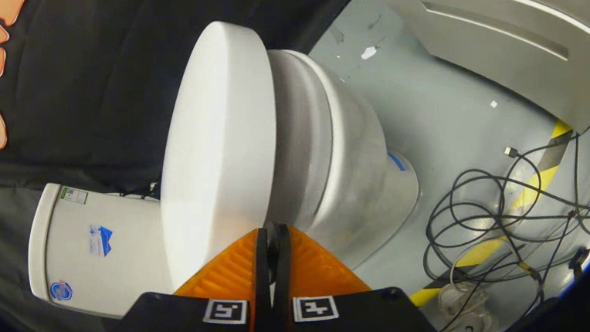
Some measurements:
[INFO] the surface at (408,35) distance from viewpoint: 22.6 inches
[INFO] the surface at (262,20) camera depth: 30.7 inches
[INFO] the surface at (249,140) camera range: 5.6 inches
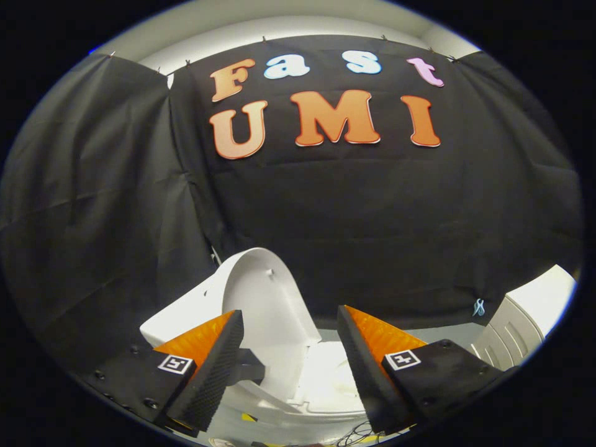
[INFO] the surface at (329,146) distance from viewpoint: 34.1 inches
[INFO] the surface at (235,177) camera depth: 40.2 inches
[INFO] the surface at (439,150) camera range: 30.1 inches
